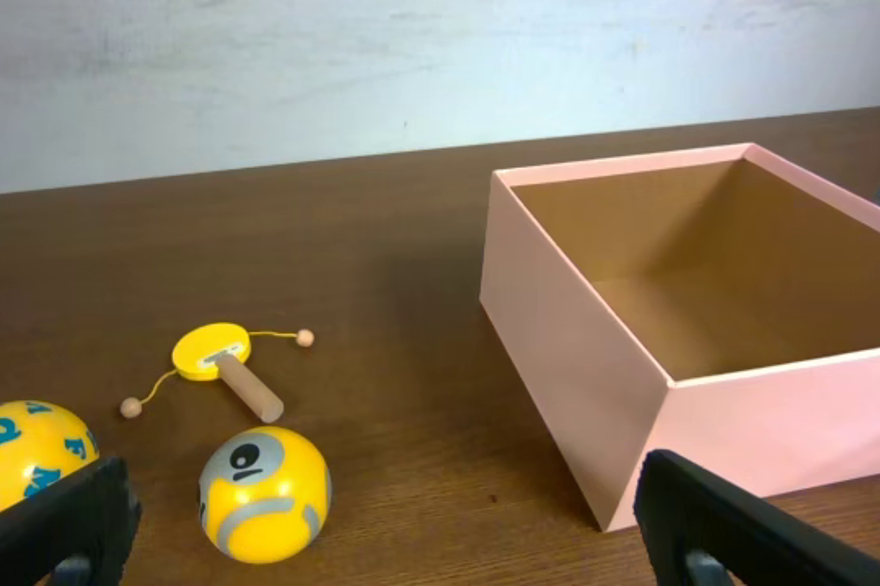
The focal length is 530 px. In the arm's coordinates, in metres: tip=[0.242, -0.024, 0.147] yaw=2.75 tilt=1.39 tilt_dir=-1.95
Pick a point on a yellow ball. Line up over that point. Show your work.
Yellow ball: at (22, 445)
Going straight down, the gripper lands: below the image
Gap right in the image ≈ -0.160 m
Gap up in the image ≈ 0.083 m
Image right, in the arm's axes = (cos(yaw), sin(yaw)) = (cos(2.75), sin(2.75)) = (-0.924, 0.382)
Image up, in the arm's axes = (-sin(yaw), cos(yaw)) = (-0.382, -0.924)
Move = gap right × image right + gap up × image up = -0.160 × (-0.924, 0.382) + 0.083 × (-0.382, -0.924) = (0.116, -0.138) m
Target = tip + move = (0.242, -0.024) + (0.116, -0.138) = (0.358, -0.162) m
Distance to move = √(0.116² + (-0.138)²) = 0.180 m
Lined up already (within 0.02 m)? 0.180 ≥ 0.02, so no
